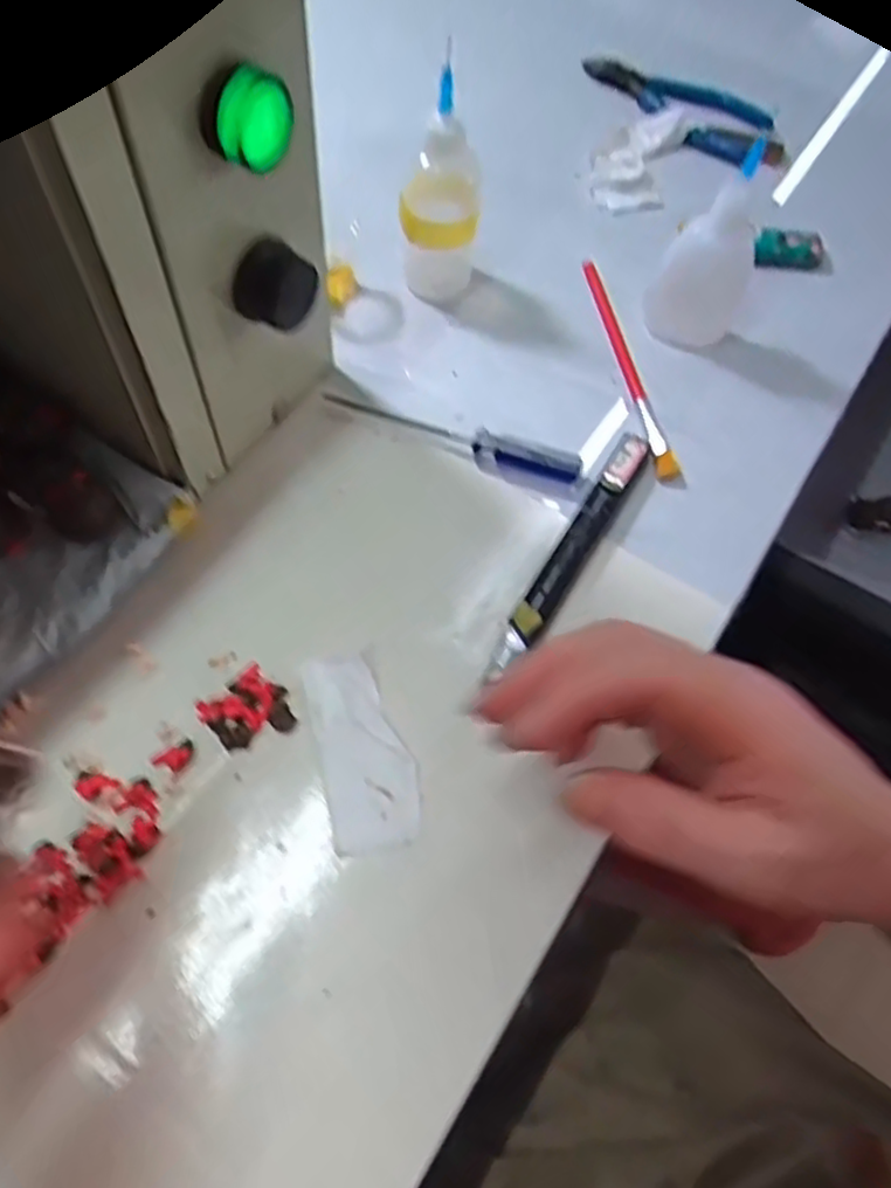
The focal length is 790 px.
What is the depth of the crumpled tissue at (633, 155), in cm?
47.1
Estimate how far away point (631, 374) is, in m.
0.397
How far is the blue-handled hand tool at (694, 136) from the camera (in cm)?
49.0
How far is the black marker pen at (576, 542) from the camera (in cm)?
34.0
